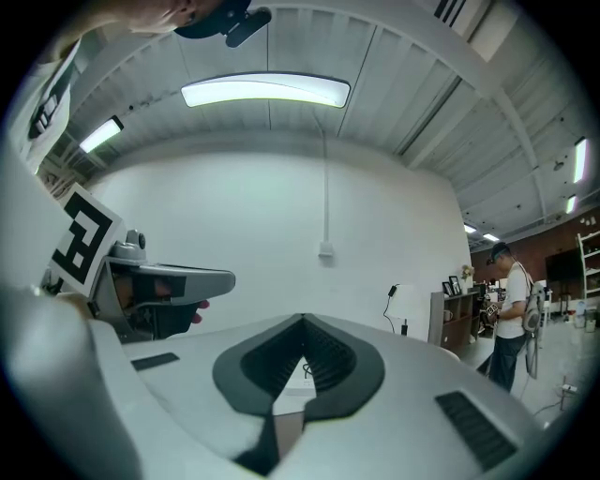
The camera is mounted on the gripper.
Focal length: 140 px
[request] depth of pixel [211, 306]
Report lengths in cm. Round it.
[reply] The camera is 77 centimetres from pixel [211, 306].
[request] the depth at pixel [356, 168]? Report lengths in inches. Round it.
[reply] Approximately 44 inches.
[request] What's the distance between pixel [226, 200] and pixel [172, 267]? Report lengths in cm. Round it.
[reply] Just about 103 centimetres.
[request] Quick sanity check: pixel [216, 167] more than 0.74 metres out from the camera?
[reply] Yes.
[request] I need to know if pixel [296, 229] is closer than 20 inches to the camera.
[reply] No.
